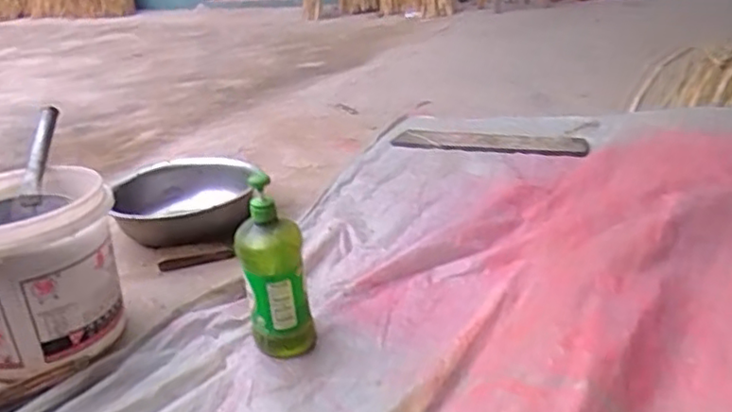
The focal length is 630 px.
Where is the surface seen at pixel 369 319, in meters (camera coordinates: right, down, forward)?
(0.005, 0.178, 0.988)

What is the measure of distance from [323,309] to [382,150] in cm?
83.1

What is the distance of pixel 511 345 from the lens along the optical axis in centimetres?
84.8

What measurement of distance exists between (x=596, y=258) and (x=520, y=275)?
0.406 ft

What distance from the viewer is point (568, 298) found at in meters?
0.92

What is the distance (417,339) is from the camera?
0.95 meters

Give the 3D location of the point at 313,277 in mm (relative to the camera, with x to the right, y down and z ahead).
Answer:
(-96, 130, 1152)

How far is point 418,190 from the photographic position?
1.49m

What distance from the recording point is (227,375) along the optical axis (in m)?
0.89

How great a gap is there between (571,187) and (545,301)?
1.968ft

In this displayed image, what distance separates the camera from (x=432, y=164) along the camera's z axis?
164.5 cm

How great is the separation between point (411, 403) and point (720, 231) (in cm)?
73.2

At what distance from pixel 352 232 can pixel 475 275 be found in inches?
11.01

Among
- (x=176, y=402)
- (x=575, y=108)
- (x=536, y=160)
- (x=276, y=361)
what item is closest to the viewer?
(x=176, y=402)

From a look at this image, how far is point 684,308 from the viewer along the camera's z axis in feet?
3.01

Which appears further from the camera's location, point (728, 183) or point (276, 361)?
point (728, 183)

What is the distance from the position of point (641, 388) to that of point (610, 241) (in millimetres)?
377

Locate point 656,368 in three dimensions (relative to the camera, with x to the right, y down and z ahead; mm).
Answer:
(358, 200, 779)

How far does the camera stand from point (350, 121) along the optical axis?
2.14 metres

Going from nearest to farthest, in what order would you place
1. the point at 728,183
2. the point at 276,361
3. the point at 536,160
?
the point at 276,361 < the point at 728,183 < the point at 536,160

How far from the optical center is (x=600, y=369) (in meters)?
0.73

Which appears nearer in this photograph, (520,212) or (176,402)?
(176,402)

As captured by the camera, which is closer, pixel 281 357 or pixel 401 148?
pixel 281 357
